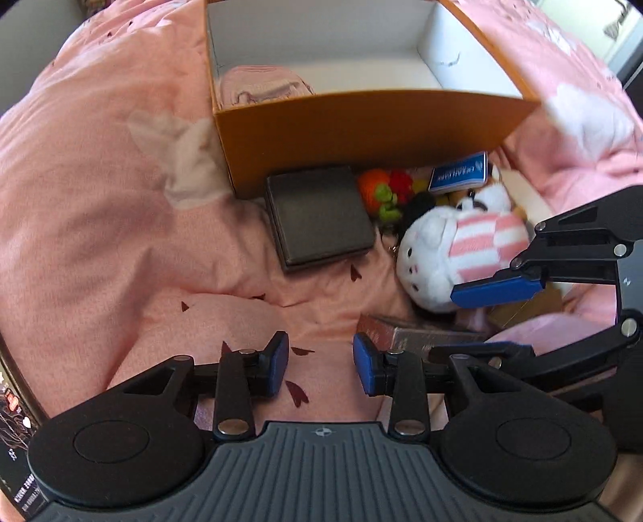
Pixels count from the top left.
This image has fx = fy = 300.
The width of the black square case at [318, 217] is 6.6 cm.
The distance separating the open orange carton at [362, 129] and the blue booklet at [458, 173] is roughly 9.1 cm.
